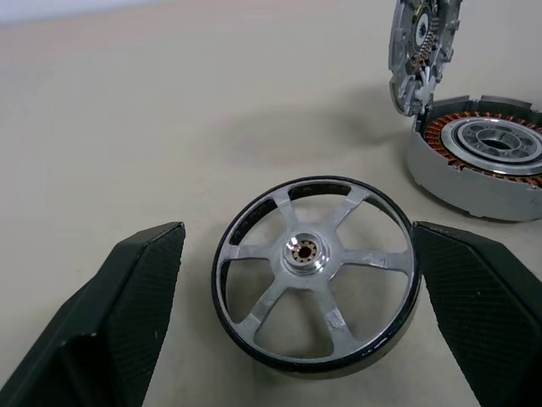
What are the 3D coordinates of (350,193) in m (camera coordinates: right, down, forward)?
(0.034, -0.005, 0.144)

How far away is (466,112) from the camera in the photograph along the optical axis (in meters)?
0.21

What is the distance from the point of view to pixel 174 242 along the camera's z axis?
0.10m

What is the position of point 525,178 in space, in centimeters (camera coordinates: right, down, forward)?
(12.6, -1.3, 16.3)

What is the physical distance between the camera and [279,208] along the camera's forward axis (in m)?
0.15

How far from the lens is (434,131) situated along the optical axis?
0.648ft

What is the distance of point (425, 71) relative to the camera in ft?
0.63

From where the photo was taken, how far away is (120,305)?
6.1cm

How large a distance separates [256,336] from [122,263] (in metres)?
0.08

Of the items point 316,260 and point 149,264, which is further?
point 316,260

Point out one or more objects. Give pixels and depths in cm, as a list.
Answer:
- spoked rotor (314, 274): 12.9 cm

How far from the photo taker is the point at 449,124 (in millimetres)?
198

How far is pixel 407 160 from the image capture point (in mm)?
196

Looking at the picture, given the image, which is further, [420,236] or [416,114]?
[416,114]

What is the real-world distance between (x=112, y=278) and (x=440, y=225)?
85mm

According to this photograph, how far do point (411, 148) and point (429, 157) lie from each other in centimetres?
1.8

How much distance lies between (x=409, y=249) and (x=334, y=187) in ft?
0.15
